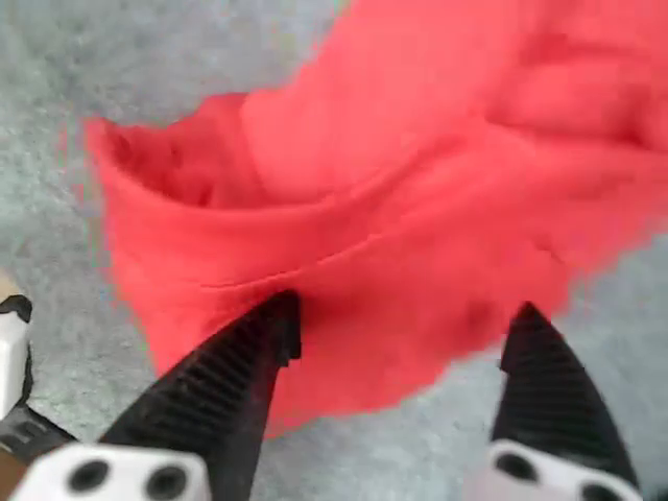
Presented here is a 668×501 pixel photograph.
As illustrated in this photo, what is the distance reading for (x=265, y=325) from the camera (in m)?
0.122

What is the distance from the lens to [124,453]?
75mm

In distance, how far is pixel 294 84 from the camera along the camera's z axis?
0.144 meters

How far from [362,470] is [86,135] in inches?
7.81

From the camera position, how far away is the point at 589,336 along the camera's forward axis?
191mm

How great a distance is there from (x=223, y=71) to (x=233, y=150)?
25 mm

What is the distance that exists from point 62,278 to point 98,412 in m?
0.079

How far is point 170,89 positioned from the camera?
151mm

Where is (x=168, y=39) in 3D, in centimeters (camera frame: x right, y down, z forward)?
(-4.8, -6.2, 14.4)

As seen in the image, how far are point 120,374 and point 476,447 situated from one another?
0.170 meters

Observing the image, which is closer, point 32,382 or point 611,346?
point 611,346

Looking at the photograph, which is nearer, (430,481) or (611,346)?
(611,346)

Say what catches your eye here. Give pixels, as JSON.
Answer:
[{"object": "red shirt", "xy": [418, 156]}]

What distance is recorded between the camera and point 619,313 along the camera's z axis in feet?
0.606

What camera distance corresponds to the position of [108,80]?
15.1cm

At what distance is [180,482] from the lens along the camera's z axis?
0.239 feet

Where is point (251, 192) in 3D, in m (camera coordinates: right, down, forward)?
(-0.024, -0.016, 0.149)

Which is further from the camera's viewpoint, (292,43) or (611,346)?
(611,346)
